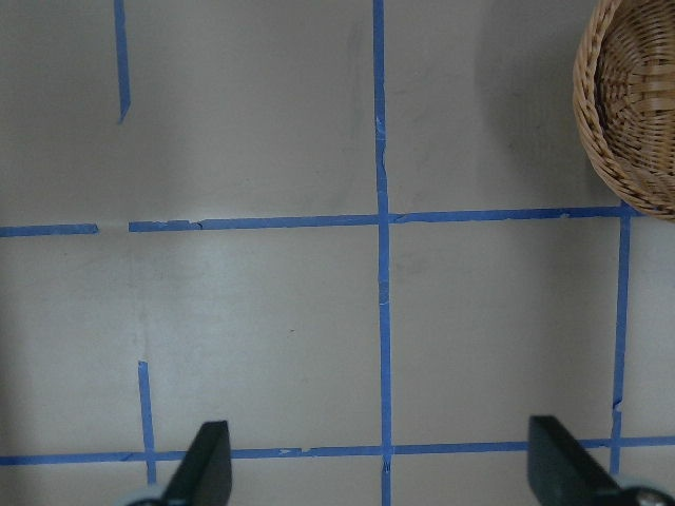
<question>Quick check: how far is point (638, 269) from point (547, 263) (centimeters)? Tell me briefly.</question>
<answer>Straight-line distance, point (638, 269) to point (547, 263): 9.1 centimeters.</answer>
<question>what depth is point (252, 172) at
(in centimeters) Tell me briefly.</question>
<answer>The distance between the lens and point (252, 172) is 47.1 centimeters.</answer>
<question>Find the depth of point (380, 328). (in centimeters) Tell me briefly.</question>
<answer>Seen from the camera, point (380, 328) lies at a depth of 48.9 centimeters.</answer>
